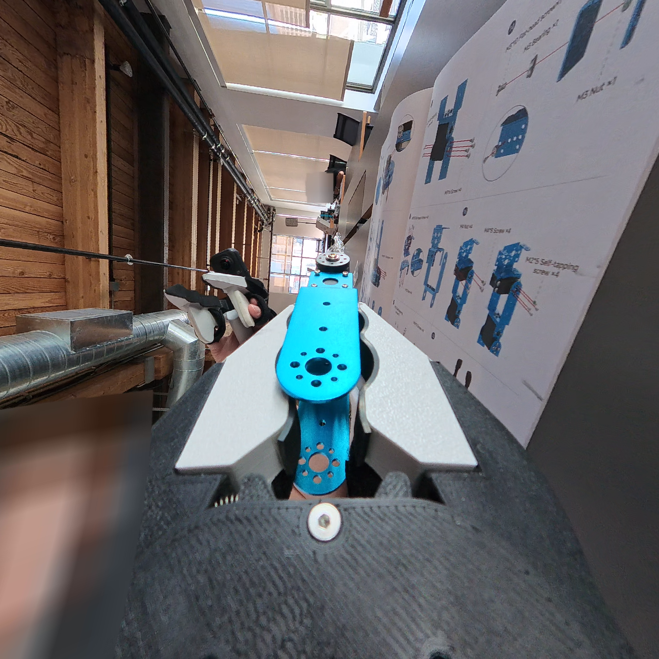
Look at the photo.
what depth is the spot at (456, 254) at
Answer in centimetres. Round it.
approximately 18 centimetres
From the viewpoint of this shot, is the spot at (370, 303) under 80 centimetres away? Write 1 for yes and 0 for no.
1
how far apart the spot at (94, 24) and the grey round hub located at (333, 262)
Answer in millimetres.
approximately 3951 millimetres
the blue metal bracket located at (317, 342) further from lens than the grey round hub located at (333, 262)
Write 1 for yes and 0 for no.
0
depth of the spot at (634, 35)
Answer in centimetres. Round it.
approximately 9 centimetres
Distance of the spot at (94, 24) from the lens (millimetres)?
approximately 2369 millimetres
